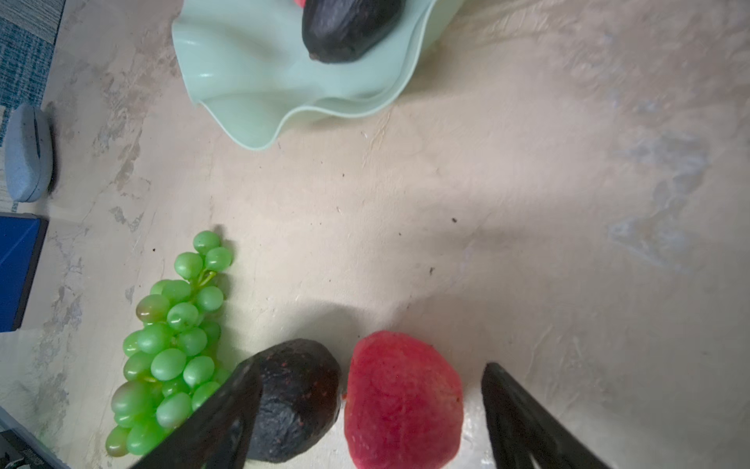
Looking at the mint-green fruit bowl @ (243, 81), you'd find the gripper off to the right in this shot.
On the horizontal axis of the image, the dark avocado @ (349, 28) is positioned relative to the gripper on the left.
